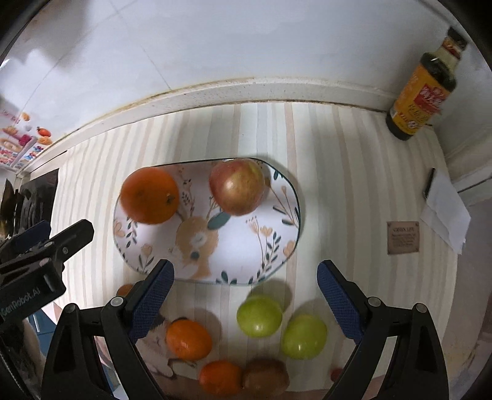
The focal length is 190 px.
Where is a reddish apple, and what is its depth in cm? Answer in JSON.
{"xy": [236, 181], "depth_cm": 18.5}
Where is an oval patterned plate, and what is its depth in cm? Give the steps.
Position in the image: (212, 246)
Edges: (206, 160), (206, 282)
Size in the image = 282 - 160 = 122 px
Physical size: about 15.6 cm
Depth = focal length * physical size / size in the image = 190 * 15.6 / 122 = 24.3 cm
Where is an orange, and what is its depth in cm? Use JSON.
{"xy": [149, 195], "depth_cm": 19.9}
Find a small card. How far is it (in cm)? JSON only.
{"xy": [403, 234], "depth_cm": 20.9}
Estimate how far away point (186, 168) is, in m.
0.252
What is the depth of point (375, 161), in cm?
23.7
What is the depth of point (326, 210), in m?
0.236
